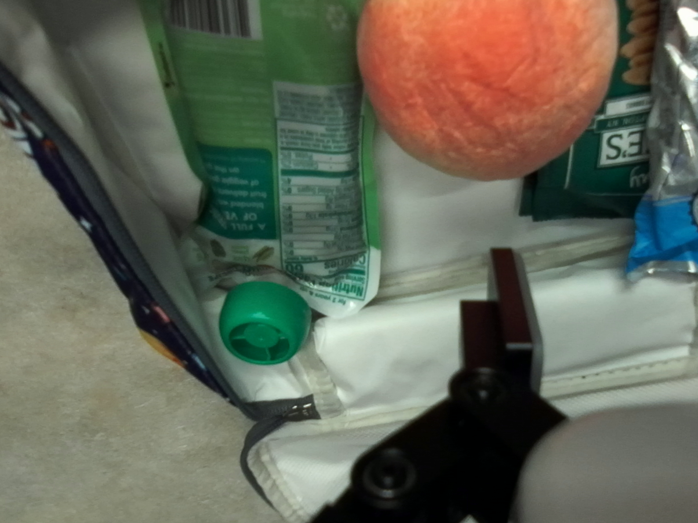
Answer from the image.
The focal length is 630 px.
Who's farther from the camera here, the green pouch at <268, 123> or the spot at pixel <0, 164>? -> the spot at pixel <0, 164>
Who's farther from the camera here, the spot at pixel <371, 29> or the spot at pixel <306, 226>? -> the spot at pixel <306, 226>
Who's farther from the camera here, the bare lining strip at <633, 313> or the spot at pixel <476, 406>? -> the bare lining strip at <633, 313>
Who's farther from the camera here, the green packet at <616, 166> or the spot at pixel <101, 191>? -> the green packet at <616, 166>
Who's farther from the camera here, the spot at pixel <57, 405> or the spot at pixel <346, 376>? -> the spot at pixel <57, 405>
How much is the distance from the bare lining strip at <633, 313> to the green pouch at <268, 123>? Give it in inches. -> 6.1 inches
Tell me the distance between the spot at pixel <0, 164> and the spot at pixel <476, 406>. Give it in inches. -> 9.1 inches
